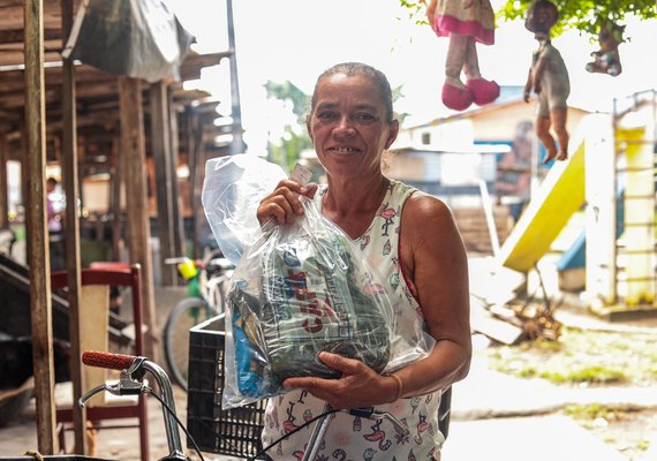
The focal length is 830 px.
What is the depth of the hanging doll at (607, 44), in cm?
347.5
